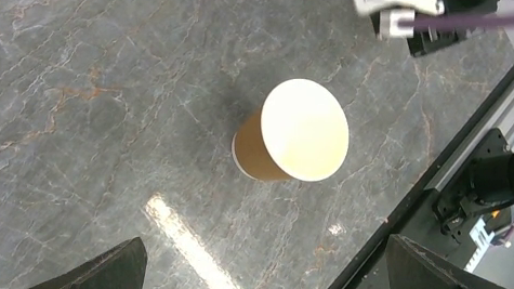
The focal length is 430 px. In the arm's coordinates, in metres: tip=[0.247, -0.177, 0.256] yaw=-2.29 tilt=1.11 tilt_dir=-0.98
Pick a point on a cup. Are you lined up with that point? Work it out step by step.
Cup: at (295, 138)
Going straight down, the gripper lands at: (134, 258)
Offset right in the picture ≈ 0.111 m
Offset up in the picture ≈ 0.098 m
Picture right, in the arm's axes = (cos(yaw), sin(yaw)) = (cos(-2.29), sin(-2.29)) = (-0.659, -0.752)
Picture up, in the arm's axes = (-sin(yaw), cos(yaw)) = (0.752, -0.659)
Move = offset right · picture right + offset up · picture up = 0.111 · (-0.659, -0.752) + 0.098 · (0.752, -0.659) = (0.001, -0.148) m
New position = tip + move = (0.247, -0.177) + (0.001, -0.148) = (0.248, -0.325) m
Length of the move = √(0.001² + (-0.148)²) = 0.148 m
Lined up (within 0.02 m)? 0.148 ≥ 0.02, so no
